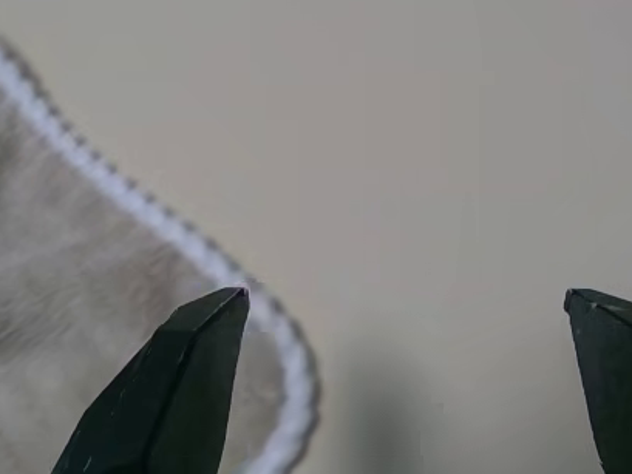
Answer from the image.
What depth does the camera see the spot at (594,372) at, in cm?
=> approximately 10.7 centimeters
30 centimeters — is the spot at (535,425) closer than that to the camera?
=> yes
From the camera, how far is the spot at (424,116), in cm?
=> approximately 22.1 centimeters
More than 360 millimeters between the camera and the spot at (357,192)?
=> no
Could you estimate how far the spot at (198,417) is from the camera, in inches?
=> approximately 3.8 inches
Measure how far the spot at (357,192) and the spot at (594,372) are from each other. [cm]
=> approximately 11.6 centimeters
